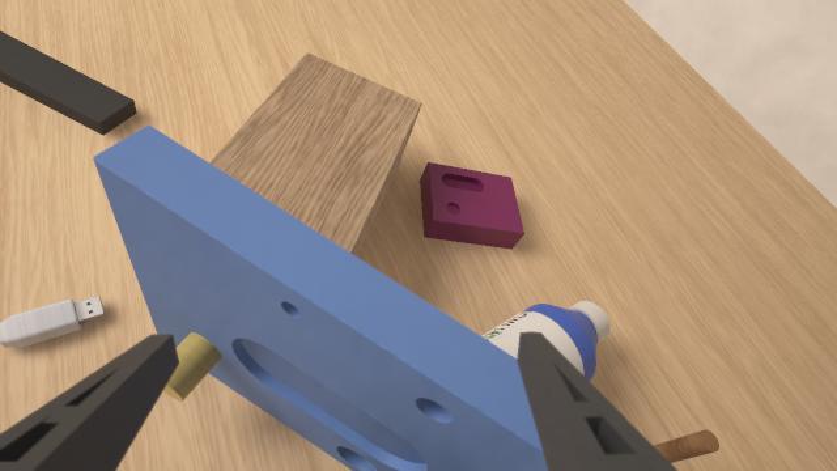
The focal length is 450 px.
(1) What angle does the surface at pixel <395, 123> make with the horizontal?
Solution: 0 deg
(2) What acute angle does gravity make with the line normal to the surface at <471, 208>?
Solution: 0 deg
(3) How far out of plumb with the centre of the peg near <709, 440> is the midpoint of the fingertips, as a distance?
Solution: 20 centimetres
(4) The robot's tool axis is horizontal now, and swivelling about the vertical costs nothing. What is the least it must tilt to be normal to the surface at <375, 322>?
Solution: 90 deg
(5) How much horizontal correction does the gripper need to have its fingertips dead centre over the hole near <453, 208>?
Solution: 22 centimetres
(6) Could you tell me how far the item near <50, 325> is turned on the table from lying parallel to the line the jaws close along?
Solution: 31 deg
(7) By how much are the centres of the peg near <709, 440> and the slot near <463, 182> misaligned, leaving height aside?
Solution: 23 centimetres
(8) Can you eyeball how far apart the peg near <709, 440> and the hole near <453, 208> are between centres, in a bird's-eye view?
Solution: 20 centimetres
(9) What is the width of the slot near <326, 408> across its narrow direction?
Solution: 5 centimetres
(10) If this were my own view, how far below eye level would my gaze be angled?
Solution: 50 deg
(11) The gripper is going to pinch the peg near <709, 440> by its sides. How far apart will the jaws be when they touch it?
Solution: 1 centimetre
